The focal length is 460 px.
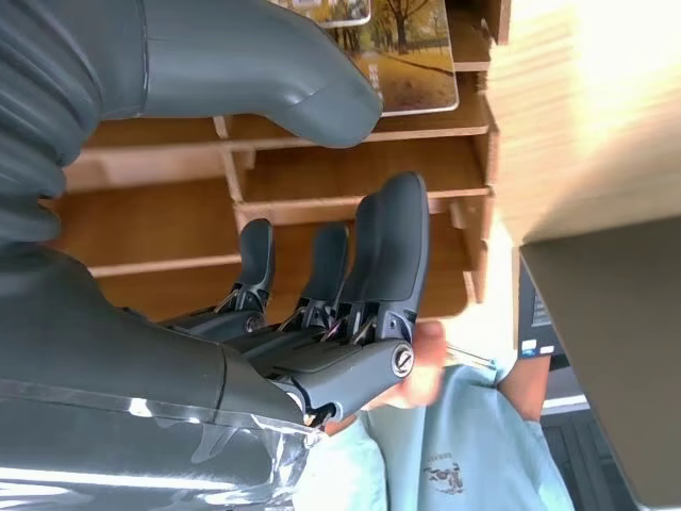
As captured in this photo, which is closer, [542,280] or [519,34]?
[519,34]

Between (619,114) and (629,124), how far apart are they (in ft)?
0.041

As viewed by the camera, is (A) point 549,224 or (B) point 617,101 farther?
(A) point 549,224

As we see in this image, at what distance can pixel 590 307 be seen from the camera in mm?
296

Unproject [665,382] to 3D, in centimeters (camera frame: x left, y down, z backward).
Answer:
(-17.5, 6.8, -23.3)

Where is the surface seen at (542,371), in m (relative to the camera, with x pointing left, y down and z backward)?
(-0.335, 0.191, -0.735)

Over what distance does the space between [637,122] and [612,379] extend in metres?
0.166

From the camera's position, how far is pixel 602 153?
1.003 ft

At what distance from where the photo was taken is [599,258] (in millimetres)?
338

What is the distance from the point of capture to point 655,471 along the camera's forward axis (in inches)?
7.74

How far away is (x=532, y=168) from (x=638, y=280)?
107mm

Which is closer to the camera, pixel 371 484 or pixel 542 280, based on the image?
pixel 542 280

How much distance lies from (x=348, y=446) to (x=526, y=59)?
40.6 cm

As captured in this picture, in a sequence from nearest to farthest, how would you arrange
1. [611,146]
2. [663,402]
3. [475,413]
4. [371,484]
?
[663,402]
[611,146]
[371,484]
[475,413]

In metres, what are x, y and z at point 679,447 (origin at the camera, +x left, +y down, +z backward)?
(-0.159, 0.090, -0.202)

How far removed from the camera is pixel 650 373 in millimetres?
241

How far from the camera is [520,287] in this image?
0.442 m

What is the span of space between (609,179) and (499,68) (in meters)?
0.136

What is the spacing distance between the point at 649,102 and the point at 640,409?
186 millimetres

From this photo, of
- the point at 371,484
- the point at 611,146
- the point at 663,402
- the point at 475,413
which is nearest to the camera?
the point at 663,402

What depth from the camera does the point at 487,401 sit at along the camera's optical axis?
66.8 centimetres

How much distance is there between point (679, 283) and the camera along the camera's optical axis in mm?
291

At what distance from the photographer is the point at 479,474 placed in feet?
1.908
